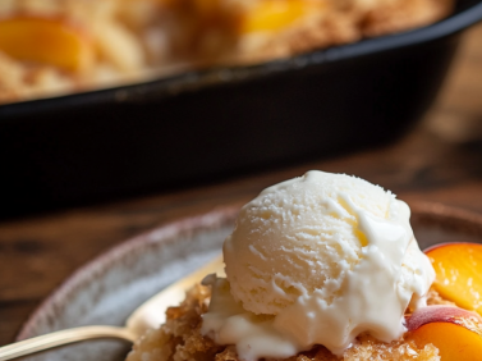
Set the gripper width for the scoop of vanilla ice cream: how wide is it?
60 millimeters
Let me know the depth of the scoop of vanilla ice cream.
342 millimeters
